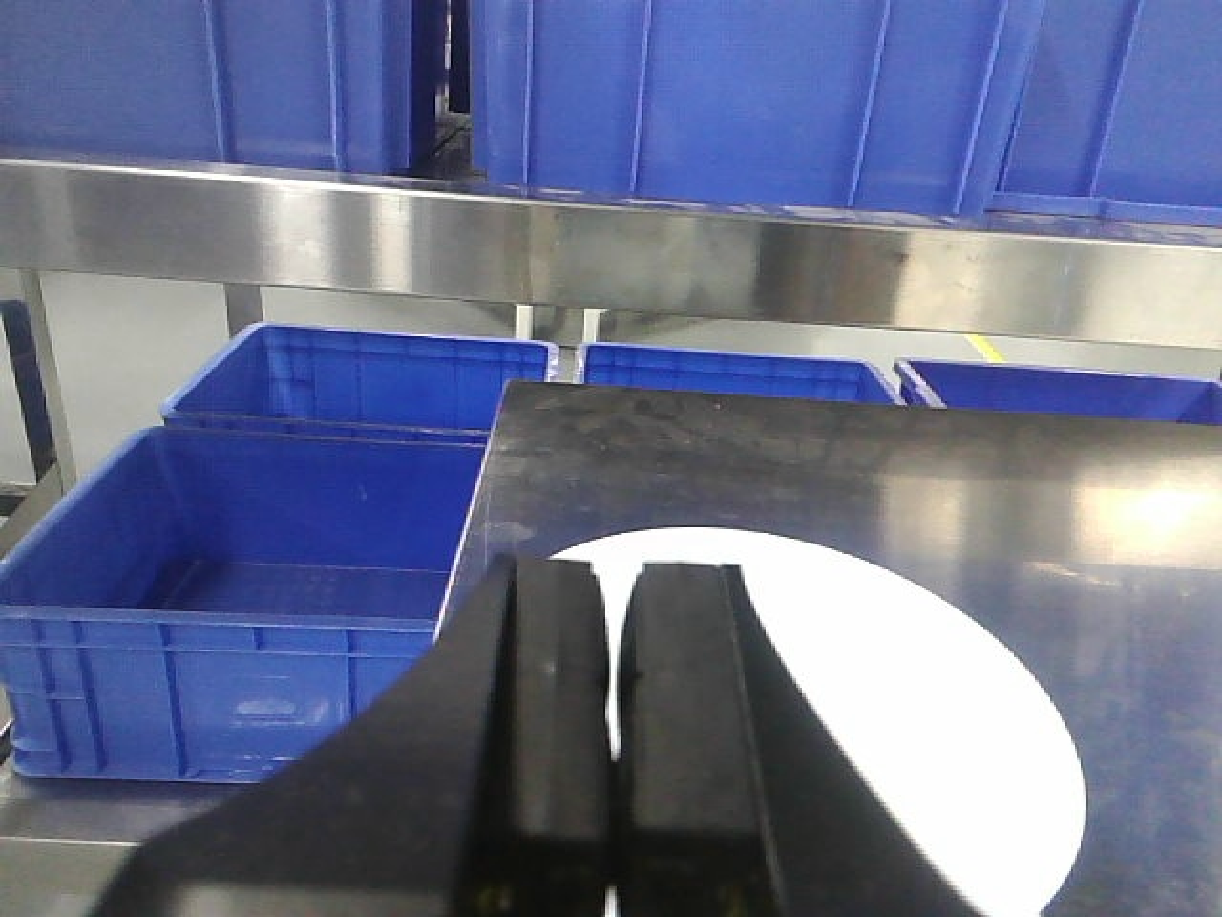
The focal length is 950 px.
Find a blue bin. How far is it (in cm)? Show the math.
Position in the image: (825, 104)
Edge pixels: (474, 106), (1014, 106)
Apparent span = 1014 - 474 = 540 px
Physical span: about 31.9 cm
Distance from the camera = focal length * physical span / apparent span = 950 * 31.9 / 540 = 56.1 cm
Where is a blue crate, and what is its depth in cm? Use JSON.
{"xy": [193, 654], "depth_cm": 74.0}
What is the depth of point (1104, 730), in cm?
31.6
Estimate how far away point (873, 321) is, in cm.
54.3
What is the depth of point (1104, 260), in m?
0.53
